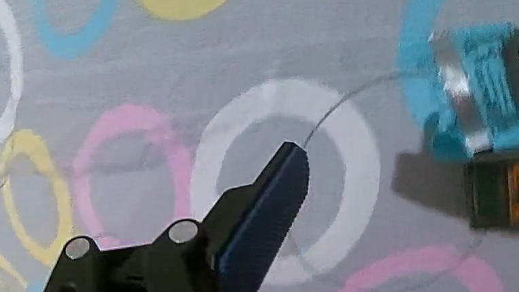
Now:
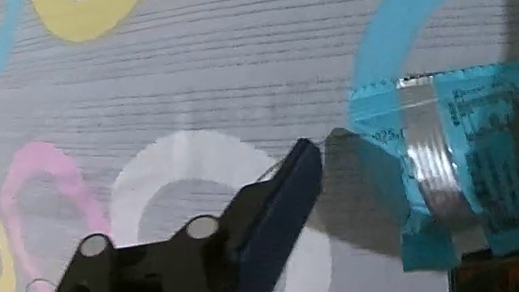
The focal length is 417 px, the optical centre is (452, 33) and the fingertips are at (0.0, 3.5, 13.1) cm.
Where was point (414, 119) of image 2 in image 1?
[442, 57]
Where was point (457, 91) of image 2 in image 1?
[468, 40]
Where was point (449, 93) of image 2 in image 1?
[463, 41]
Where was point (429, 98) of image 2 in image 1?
[450, 45]
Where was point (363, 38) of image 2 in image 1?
[404, 11]
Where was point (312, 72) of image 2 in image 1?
[372, 33]
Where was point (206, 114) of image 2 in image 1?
[291, 66]
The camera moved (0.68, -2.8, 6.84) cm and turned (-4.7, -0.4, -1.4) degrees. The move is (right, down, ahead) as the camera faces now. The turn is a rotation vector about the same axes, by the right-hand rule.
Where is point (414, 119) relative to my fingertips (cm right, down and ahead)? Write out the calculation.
Match in image 1: (442, 57)
Lens distortion: small
With the camera's turn undone = (442, 57) rotated by (4.7, 0.4, 1.4) degrees = (445, 23)
Disparity in y = 23 − 119 = -96 px
Pixels from centre = 23 − 33 = -10 px
Depth = (focal length × move down − pixels from centre × move ahead) ÷ disparity = (417 × (-2.8) − (-10) × 6.84) ÷ (-96) = (-1167.6 − (-68.4)) ÷ (-96) = -1099.2 ÷ (-96) = 11.5 cm
Right of the camera = (x − centre x) × depth ÷ focal length = (414 − 452) × 11.5 ÷ 417 = -1.0 cm
Down from the camera = (y − centre y) × depth ÷ focal length = (119 − 33) × 11.5 ÷ 417 = 2.4 cm
From the fingertips = (right, down, depth) − fingertips = (-1.0, 2.4, 11.5) − (0.0, 3.5, 13.1) = (-1.0, -1.1, -1.6) cm
Would closing now pinch that exact spot? maybe
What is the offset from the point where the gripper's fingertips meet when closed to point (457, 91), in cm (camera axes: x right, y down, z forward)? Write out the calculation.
Match in image 1: (468, 40)
Lens distortion: small
With the camera's turn undone = (468, 40) rotated by (4.7, 0.4, 1.4) degrees = (471, 6)
Disparity in y = 6 − 91 = -85 px
Pixels from centre = 6 − 33 = -27 px
Depth = (focal length × move down − pixels from centre × move ahead) ÷ disparity = (417 × (-2.8) − (-27) × 6.84) ÷ (-85) = (-1167.6 − (-184.68)) ÷ (-85) = -982.92 ÷ (-85) = 11.6 cm
Right of the camera = (x − centre x) × depth ÷ focal length = (457 − 452) × 11.6 ÷ 417 = 0.1 cm
Down from the camera = (y − centre y) × depth ÷ focal length = (91 − 33) × 11.6 ÷ 417 = 1.6 cm
From the fingertips = (right, down, depth) − fingertips = (0.1, 1.6, 11.6) − (0.0, 3.5, 13.1) = (0.1, -1.9, -1.5) cm
Would closing now pinch that exact spot? no
